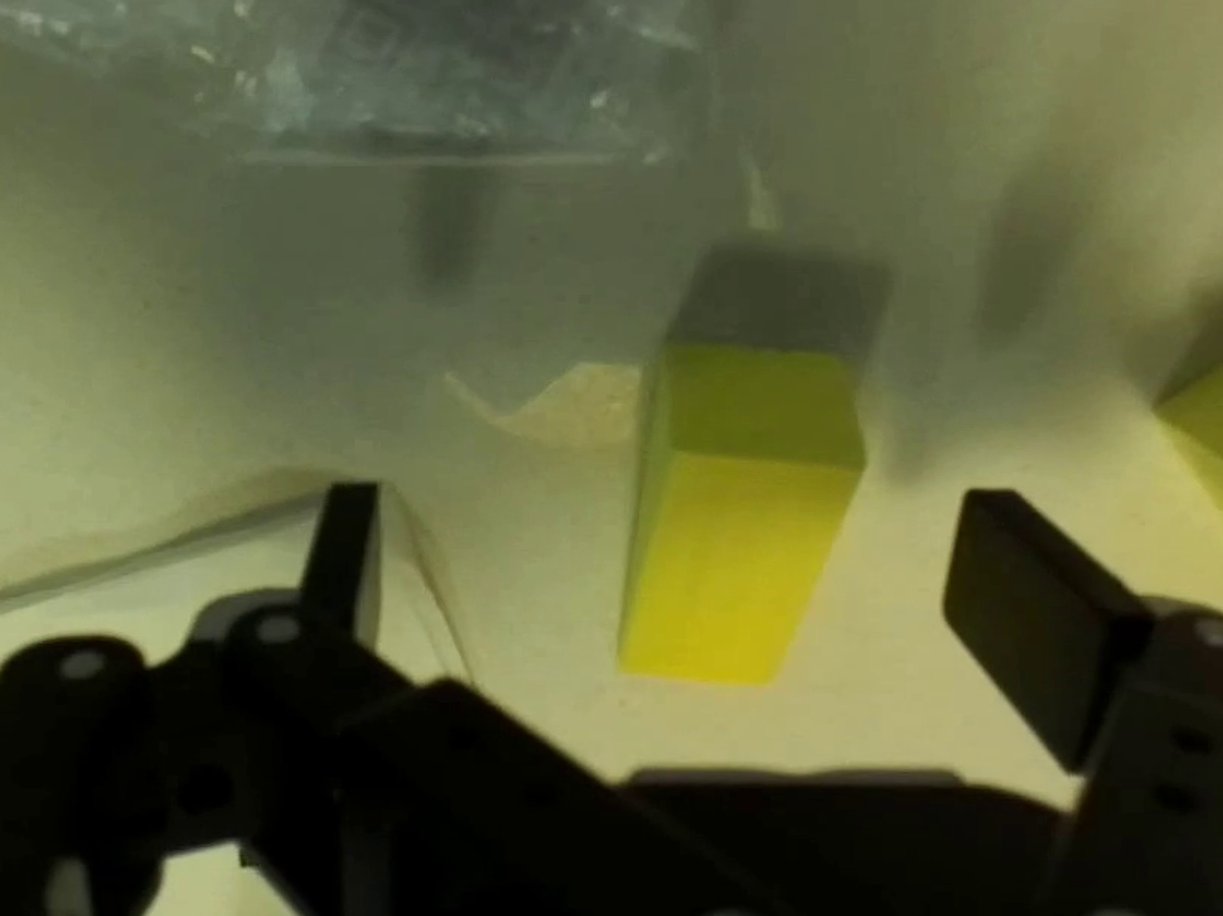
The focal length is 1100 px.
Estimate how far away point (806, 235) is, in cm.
17.4
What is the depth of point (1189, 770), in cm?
8.9
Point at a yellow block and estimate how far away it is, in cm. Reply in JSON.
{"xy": [753, 437], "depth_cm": 16.7}
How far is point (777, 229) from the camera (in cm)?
17.4
